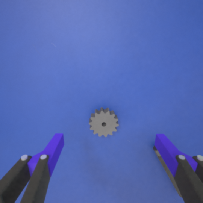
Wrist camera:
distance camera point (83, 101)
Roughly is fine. Estimated at 187 mm.
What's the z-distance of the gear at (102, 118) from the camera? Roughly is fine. Close to 182 mm.
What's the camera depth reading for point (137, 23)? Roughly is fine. Depth: 155 mm.
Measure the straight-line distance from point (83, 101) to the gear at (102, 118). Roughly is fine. approx 36 mm
